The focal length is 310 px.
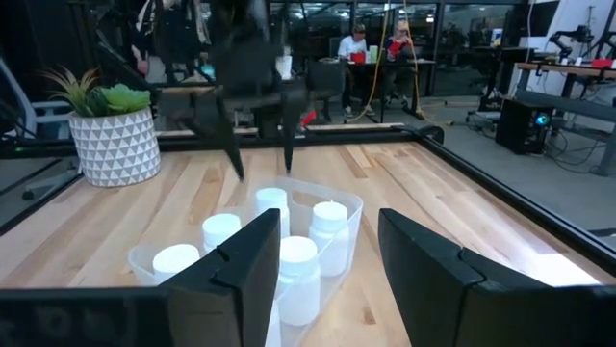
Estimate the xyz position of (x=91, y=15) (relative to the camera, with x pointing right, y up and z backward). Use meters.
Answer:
(-0.423, 0.312, -0.610)

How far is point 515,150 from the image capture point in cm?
300.1

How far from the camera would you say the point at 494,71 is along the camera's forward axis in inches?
141.21

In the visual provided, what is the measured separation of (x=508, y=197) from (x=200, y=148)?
0.629 metres

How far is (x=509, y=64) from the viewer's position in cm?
350.0

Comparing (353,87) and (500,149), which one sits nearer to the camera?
(500,149)

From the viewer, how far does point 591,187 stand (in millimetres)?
2297

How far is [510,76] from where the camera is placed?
11.539 feet

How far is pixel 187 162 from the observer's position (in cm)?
66.5

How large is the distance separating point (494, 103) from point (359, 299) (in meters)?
4.215

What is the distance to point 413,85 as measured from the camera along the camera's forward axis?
3.932 m

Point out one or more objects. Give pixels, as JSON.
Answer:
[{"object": "clear basket", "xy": [351, 208]}]

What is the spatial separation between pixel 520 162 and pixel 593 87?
3.608 ft

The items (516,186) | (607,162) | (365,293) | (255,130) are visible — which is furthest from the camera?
(607,162)

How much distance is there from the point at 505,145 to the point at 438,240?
3653 millimetres

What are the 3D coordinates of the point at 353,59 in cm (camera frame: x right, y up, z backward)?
(55.2, 134.6, -365.8)

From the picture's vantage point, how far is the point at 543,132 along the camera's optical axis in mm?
2873

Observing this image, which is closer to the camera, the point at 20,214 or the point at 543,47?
the point at 20,214
